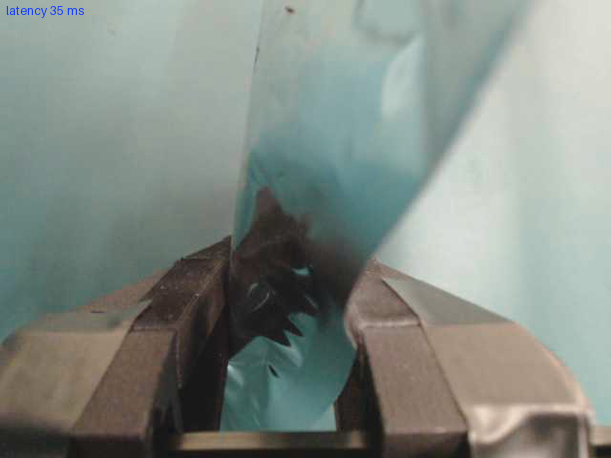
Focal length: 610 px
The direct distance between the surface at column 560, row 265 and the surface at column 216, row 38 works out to 129 mm.
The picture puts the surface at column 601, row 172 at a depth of 198 mm.
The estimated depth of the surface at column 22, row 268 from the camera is 164 mm.
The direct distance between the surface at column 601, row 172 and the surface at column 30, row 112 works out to 181 mm.
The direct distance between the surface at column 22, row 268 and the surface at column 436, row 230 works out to 118 mm.
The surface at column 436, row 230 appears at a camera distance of 181 mm.
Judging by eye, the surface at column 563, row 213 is 189 mm from the camera.
